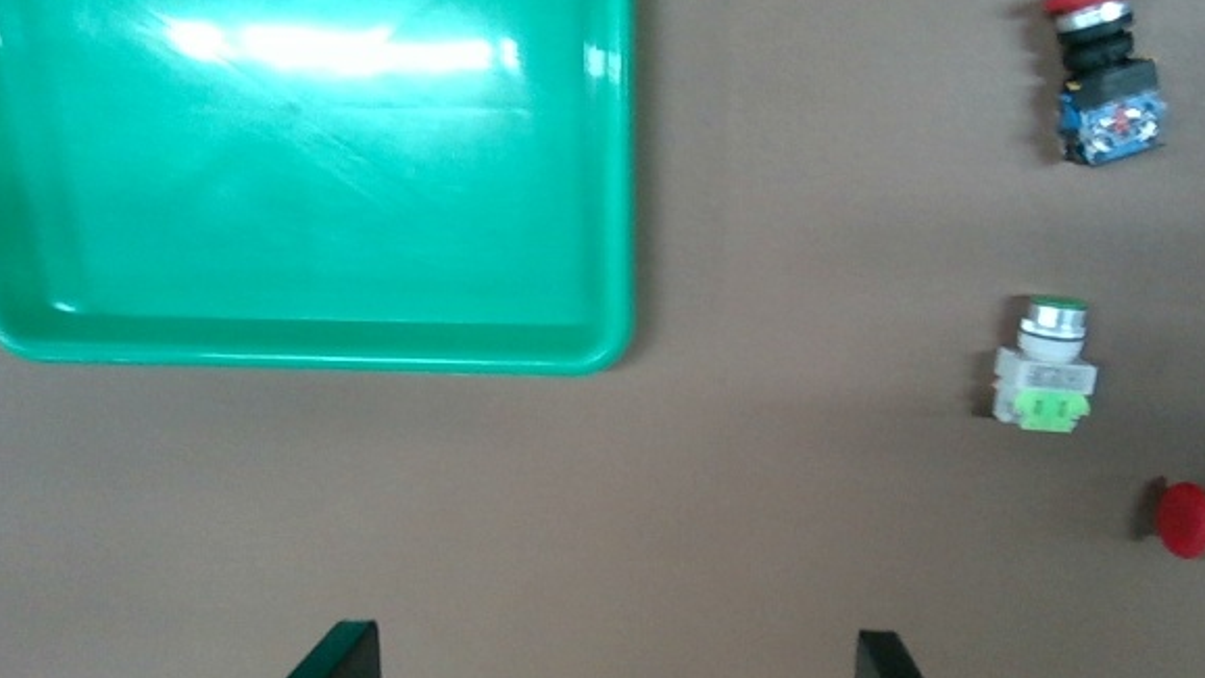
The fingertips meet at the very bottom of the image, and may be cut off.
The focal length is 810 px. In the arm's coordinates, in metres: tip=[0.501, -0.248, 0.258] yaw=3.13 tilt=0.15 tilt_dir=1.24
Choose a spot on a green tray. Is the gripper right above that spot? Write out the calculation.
Green tray: pixel (313, 105)
Spot straight below the gripper: (673, 372)
Offset right in the image ≈ -0.173 m
Offset up in the image ≈ 0.138 m
Image right, in the arm's axes = (cos(yaw), sin(yaw)) = (cos(3.13), sin(3.13)) = (-1.000, 0.012)
Image up, in the arm's axes = (-sin(yaw), cos(yaw)) = (-0.012, -1.000)
Move = offset right × image right + offset up × image up = -0.173 × (-1.000, 0.012) + 0.138 × (-0.012, -1.000) = (0.171, -0.140) m
Goal = tip + move = (0.501, -0.248) + (0.171, -0.140) = (0.672, -0.388) m
Length of the move = √(0.171² + (-0.140)²) = 0.221 m
Lined up (within 0.02 m)? 0.221 ≥ 0.02, so no
